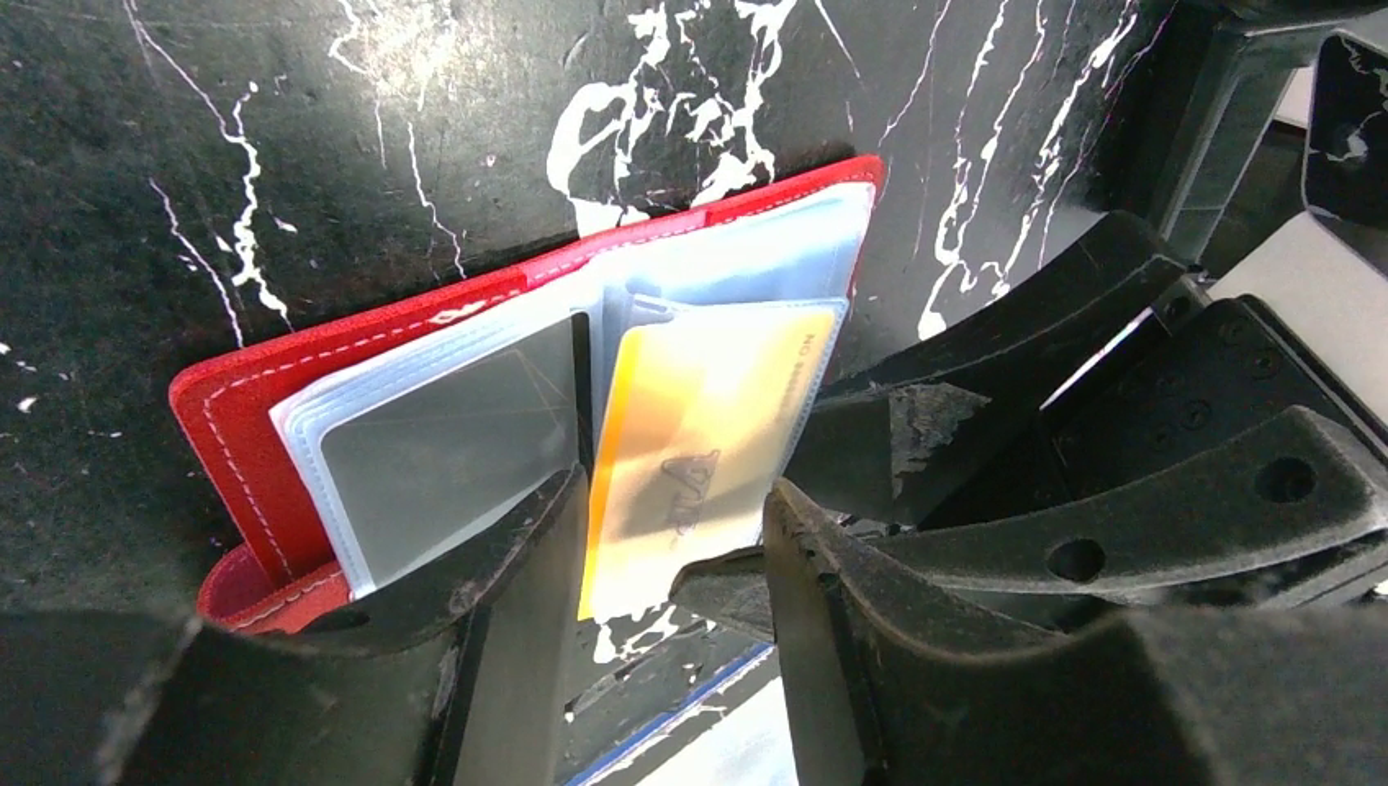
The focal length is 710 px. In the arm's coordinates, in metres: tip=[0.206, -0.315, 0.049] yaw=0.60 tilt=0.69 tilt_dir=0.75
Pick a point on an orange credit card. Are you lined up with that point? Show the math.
Orange credit card: pixel (696, 436)
Going straight down, the gripper lands at: (638, 453)
Gap right in the picture ≈ 0.012 m
Gap up in the picture ≈ 0.002 m
Picture right, in the arm's axes = (cos(yaw), sin(yaw)) = (cos(0.60), sin(0.60)) = (0.825, 0.565)
Picture up, in the arm's axes = (-sin(yaw), cos(yaw)) = (-0.565, 0.825)
Move = gap right × picture right + gap up × picture up = 0.012 × (0.825, 0.565) + 0.002 × (-0.565, 0.825) = (0.009, 0.008) m
Target = tip + move = (0.206, -0.315) + (0.009, 0.008) = (0.215, -0.307) m
Distance to move = √(0.009² + 0.008²) = 0.012 m
Lined up (within 0.02 m)? 0.012 < 0.02, so yes
